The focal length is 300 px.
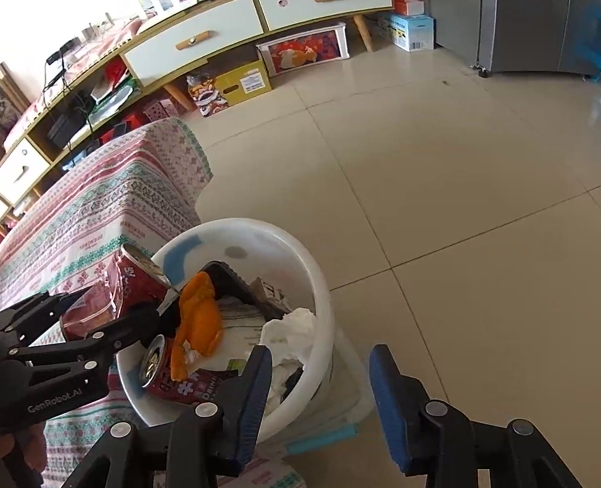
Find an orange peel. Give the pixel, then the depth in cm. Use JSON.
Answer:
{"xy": [199, 310], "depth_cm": 19.4}

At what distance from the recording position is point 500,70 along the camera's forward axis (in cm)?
73.3

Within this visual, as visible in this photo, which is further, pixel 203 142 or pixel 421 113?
pixel 203 142

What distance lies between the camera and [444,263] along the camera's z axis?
498 millimetres

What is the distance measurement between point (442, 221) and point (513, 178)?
24.2 centimetres

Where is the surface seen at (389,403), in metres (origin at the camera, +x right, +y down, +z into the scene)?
(0.027, 0.048, 0.078)

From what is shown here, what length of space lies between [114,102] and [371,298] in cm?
107.7

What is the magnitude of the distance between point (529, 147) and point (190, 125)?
109.4 centimetres

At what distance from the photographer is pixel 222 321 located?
214mm

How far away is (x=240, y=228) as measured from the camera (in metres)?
0.251

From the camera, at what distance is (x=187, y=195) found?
0.515 metres

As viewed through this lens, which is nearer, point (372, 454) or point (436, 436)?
point (436, 436)

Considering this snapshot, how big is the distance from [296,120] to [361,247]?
483 mm

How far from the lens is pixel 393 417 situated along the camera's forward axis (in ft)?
0.238

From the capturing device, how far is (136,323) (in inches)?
6.29

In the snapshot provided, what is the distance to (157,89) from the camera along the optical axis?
0.990 metres

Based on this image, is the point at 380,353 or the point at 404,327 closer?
the point at 380,353

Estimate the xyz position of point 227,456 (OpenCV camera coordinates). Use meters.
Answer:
(-0.019, 0.052, 0.059)

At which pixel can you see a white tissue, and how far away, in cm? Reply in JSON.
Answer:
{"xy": [291, 324], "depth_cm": 19.7}
